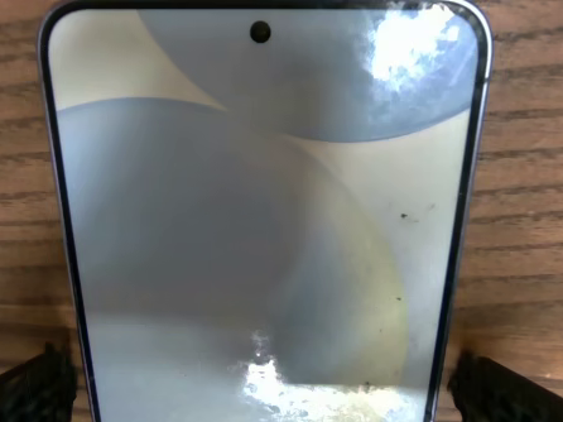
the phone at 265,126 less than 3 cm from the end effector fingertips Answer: no
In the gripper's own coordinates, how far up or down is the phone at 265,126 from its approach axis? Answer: 5.5 cm up
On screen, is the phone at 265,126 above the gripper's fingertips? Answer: yes
